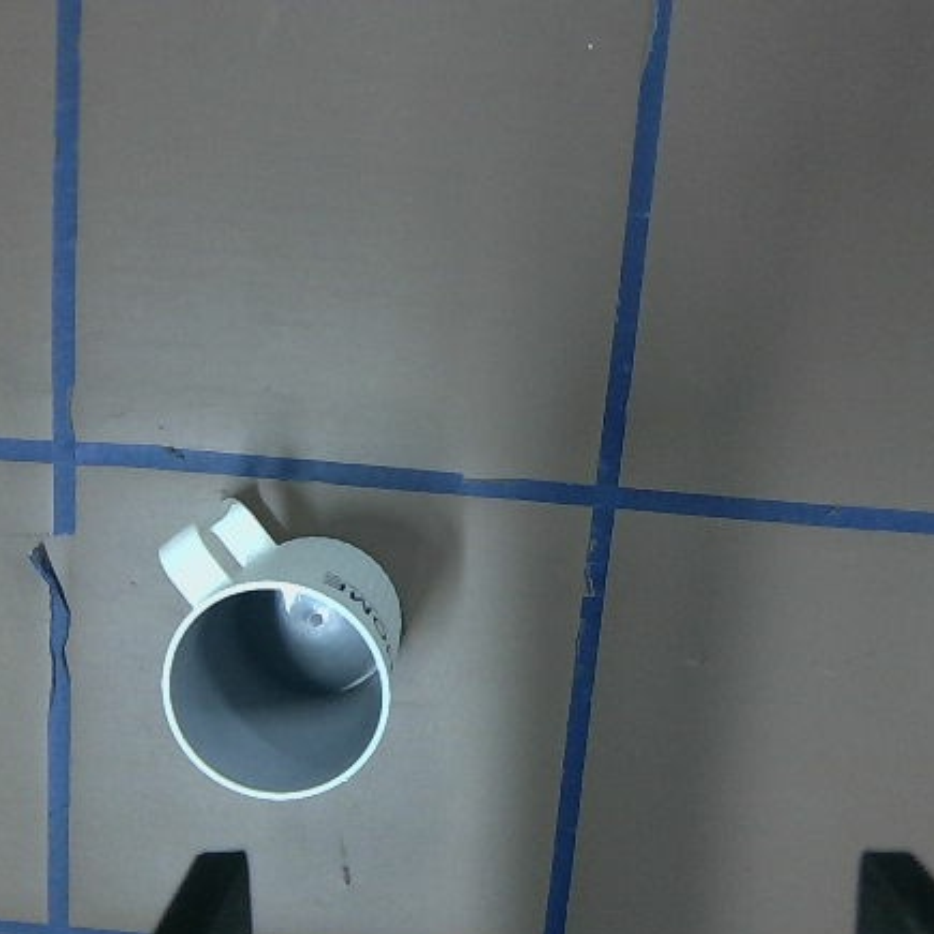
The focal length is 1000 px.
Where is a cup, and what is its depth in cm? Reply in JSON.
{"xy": [280, 655], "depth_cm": 45.5}
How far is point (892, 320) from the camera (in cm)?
42.9
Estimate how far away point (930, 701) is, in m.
0.46
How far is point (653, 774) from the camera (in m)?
0.47
